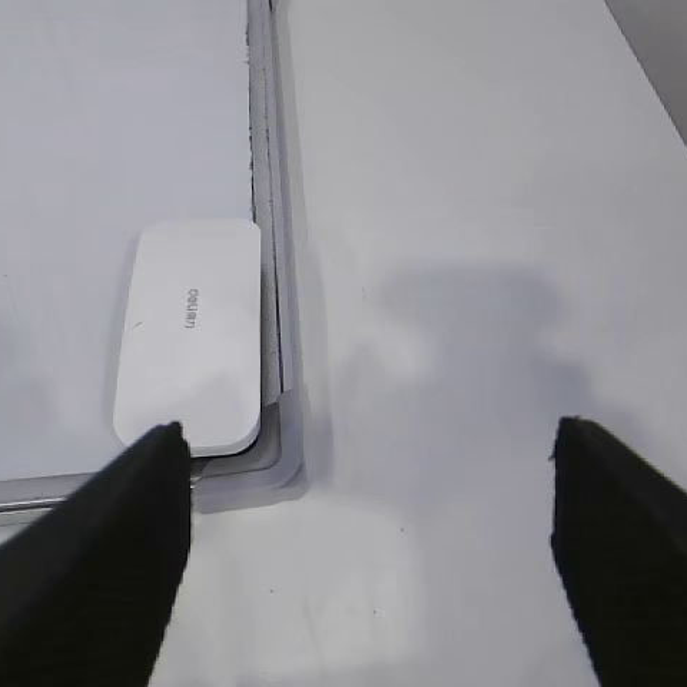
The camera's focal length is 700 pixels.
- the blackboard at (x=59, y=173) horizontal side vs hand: Left
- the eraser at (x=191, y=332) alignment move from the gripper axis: Left by 79mm, down by 68mm
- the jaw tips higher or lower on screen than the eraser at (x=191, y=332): Lower
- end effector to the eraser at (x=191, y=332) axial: 196mm
